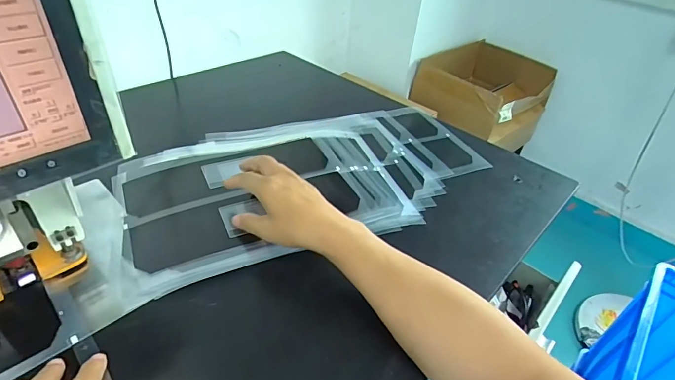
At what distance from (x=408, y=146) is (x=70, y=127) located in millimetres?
464

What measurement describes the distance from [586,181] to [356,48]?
1355 mm

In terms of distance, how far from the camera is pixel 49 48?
0.813 ft

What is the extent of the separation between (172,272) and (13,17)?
0.810 ft

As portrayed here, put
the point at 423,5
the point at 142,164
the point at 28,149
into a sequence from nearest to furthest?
1. the point at 28,149
2. the point at 142,164
3. the point at 423,5

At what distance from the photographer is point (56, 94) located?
0.861 ft

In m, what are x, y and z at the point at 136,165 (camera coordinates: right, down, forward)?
(-0.271, -0.034, 0.535)

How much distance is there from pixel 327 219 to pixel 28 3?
0.259 metres

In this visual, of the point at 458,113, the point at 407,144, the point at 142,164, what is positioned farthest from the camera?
the point at 458,113

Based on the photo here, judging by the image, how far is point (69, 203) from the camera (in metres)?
0.358

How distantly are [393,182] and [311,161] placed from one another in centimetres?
11.7

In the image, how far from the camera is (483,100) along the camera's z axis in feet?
4.677

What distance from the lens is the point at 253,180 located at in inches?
15.93

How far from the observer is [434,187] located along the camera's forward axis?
0.551 m

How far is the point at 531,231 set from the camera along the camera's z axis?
495mm

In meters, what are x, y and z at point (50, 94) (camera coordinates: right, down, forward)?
(-0.189, -0.063, 0.260)

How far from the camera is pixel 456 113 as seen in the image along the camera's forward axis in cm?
151.9

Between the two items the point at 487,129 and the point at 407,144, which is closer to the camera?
the point at 407,144

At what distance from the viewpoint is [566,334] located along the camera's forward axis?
4.595ft

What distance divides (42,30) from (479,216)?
18.68 inches

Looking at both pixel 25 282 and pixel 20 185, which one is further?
pixel 25 282

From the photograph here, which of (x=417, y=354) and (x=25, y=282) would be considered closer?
(x=417, y=354)

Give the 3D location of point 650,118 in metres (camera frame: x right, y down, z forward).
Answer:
(1.104, -0.252, 1.399)
